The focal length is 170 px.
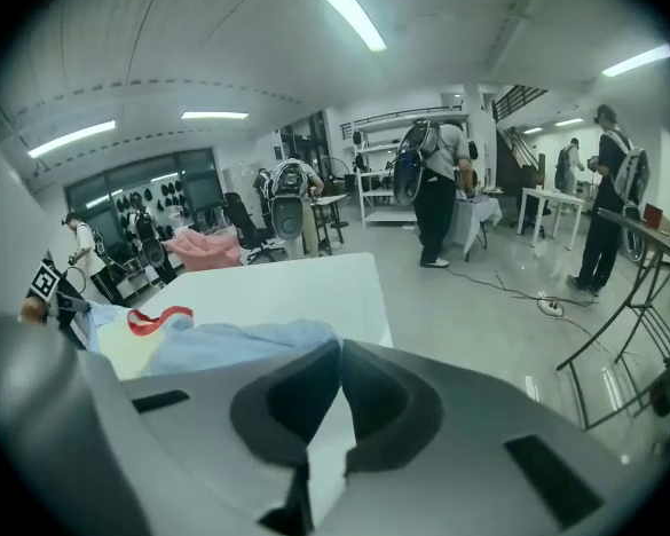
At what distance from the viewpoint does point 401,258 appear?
1.994 meters

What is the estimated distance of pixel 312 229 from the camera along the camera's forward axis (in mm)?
2096

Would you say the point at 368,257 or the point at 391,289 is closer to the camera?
the point at 368,257

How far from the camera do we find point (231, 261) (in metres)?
1.722

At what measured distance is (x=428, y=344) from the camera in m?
1.011

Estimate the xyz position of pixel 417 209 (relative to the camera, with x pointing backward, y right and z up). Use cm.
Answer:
(-151.3, 80.0, 56.8)

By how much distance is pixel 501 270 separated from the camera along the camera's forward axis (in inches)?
53.95

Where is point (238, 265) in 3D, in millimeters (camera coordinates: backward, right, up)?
(-1936, -1157, 24)

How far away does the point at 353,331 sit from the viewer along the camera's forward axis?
25.6cm

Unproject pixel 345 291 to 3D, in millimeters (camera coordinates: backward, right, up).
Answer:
(-350, 21, -48)

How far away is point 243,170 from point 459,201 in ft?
14.100

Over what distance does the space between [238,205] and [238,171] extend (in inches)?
90.86

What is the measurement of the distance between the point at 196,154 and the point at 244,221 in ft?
9.862

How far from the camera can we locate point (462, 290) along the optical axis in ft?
4.348

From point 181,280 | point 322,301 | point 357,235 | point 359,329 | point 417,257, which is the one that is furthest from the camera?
point 357,235

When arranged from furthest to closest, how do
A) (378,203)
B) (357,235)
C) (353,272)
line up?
(378,203) > (357,235) > (353,272)

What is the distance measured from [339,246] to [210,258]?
1.675 m

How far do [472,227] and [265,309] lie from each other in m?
1.900

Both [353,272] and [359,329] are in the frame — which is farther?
[353,272]

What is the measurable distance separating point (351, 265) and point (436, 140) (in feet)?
4.662

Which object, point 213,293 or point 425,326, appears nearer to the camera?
point 213,293

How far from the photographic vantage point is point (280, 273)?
473 mm

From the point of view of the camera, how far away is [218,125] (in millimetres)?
2808
